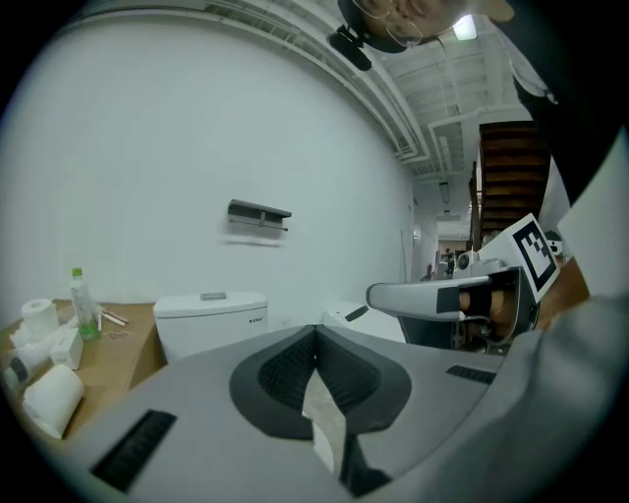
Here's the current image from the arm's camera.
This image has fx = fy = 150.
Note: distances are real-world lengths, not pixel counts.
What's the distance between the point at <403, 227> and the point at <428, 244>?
243.5 cm
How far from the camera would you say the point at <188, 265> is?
50.7 cm
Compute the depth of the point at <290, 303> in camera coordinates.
83.5 cm
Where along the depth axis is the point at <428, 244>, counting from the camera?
360.3 cm
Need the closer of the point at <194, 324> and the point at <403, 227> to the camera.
The point at <194, 324>
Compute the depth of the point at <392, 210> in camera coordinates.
177.2 cm
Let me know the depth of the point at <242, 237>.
65.5 cm
